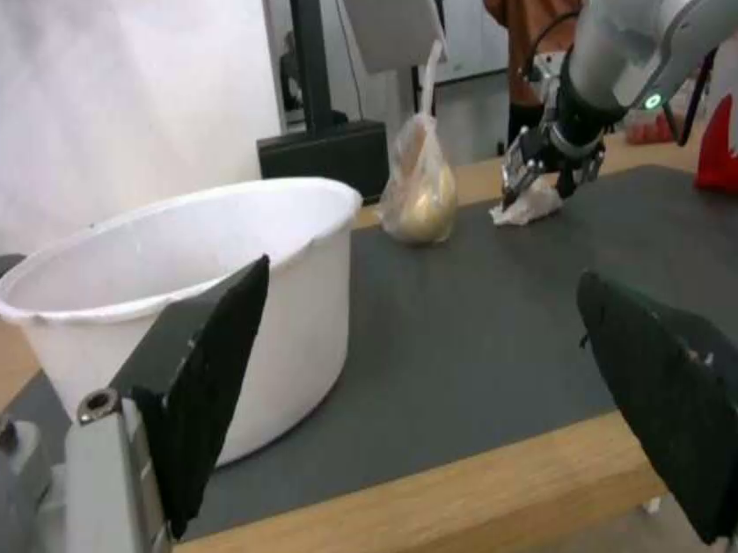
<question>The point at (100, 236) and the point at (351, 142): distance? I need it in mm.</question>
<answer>387 mm.</answer>
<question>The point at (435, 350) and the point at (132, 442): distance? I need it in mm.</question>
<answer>270 mm.</answer>
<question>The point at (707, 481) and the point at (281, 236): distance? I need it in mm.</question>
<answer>350 mm.</answer>
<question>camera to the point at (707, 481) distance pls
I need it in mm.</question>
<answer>81 mm.</answer>
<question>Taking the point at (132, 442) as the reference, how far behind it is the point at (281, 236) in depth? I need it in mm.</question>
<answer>319 mm.</answer>
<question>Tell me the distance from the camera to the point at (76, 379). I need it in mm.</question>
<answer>230 mm.</answer>
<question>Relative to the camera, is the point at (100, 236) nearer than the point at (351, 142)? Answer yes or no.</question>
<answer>Yes.</answer>
